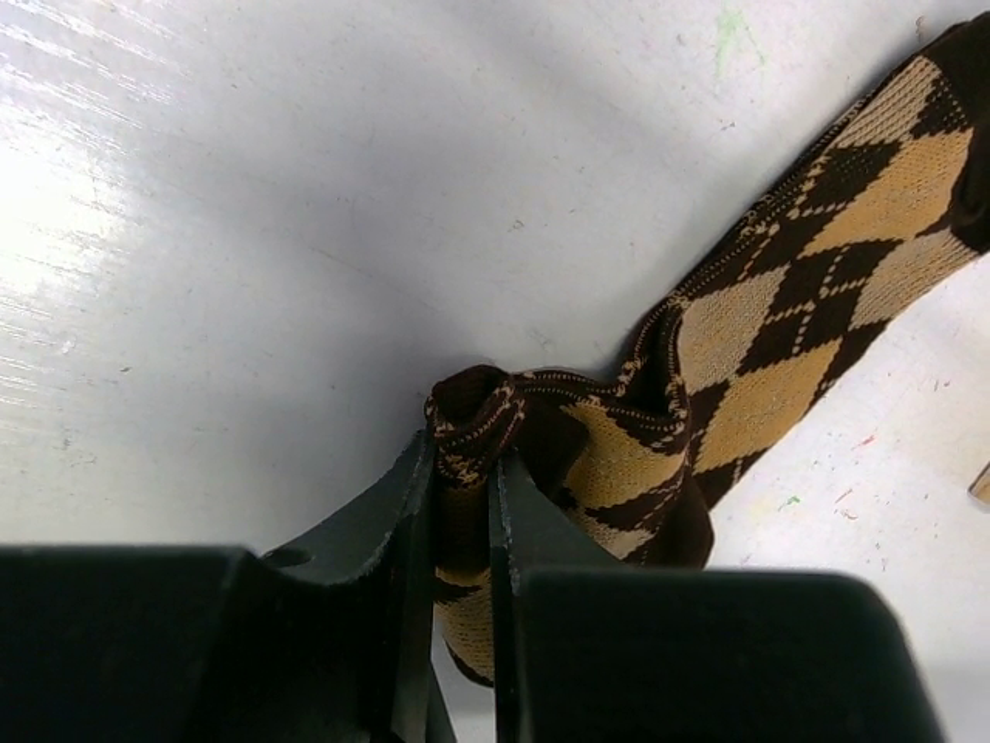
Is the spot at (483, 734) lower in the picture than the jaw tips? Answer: Yes.
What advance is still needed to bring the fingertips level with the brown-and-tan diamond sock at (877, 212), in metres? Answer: 0.065 m.
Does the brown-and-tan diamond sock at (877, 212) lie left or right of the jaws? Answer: Right.
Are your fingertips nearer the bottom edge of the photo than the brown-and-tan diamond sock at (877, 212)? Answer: Yes.
